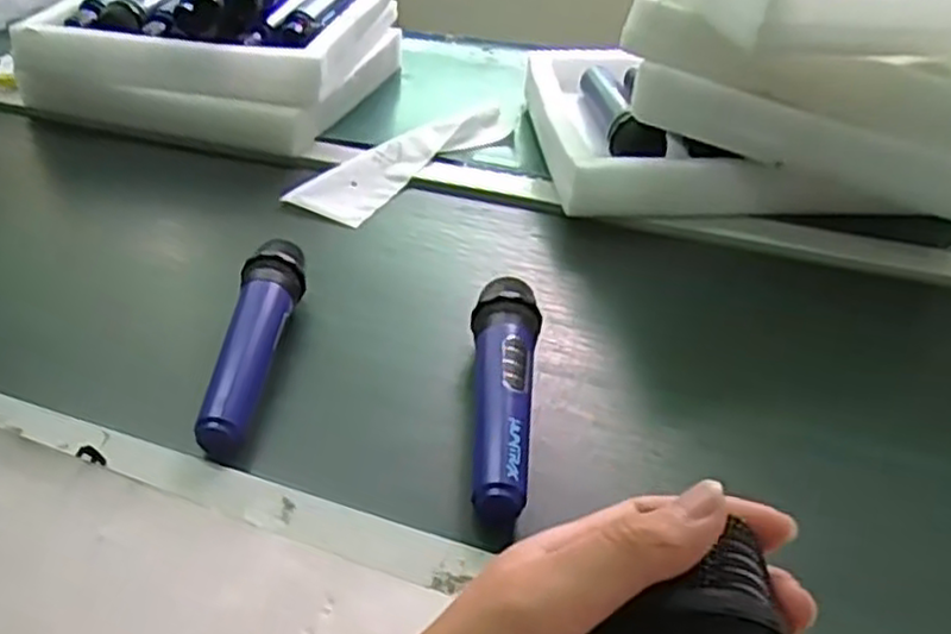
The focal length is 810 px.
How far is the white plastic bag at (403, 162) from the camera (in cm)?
80.6
